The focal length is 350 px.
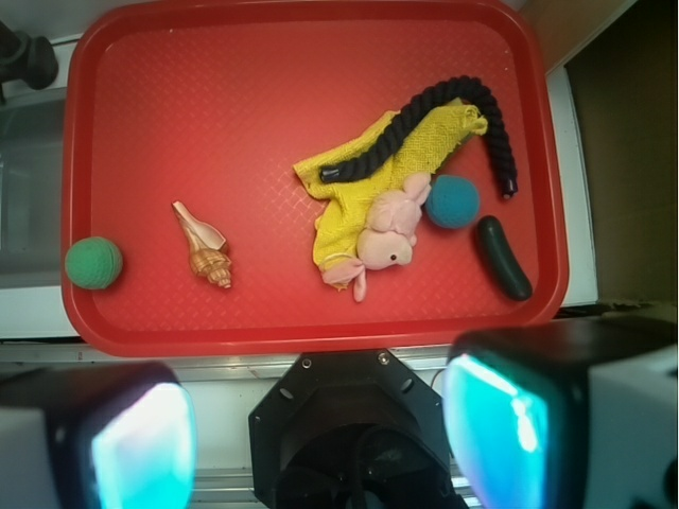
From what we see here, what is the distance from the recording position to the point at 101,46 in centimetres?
28.4

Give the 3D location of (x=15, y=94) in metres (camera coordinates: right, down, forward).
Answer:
(-0.279, -0.150, 0.285)

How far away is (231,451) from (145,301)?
0.14 meters

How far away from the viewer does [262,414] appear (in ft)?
0.83

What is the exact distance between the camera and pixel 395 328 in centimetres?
27.0

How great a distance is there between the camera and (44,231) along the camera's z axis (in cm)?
28.4

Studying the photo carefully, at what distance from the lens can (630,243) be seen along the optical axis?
0.26 metres

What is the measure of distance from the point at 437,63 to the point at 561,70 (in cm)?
12.2

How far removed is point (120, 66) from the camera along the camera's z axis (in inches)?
11.28

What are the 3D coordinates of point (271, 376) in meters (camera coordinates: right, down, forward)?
(-0.040, 0.092, 0.273)

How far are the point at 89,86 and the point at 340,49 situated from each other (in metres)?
0.22

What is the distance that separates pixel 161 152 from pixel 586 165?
36.8cm

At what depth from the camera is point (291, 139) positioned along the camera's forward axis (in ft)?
0.94

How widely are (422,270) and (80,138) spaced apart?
0.30 m

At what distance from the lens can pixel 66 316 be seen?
0.28 meters

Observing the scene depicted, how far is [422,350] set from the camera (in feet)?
0.91

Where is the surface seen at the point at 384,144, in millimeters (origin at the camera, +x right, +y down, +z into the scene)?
(46, -86, 260)

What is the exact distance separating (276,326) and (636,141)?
313 millimetres
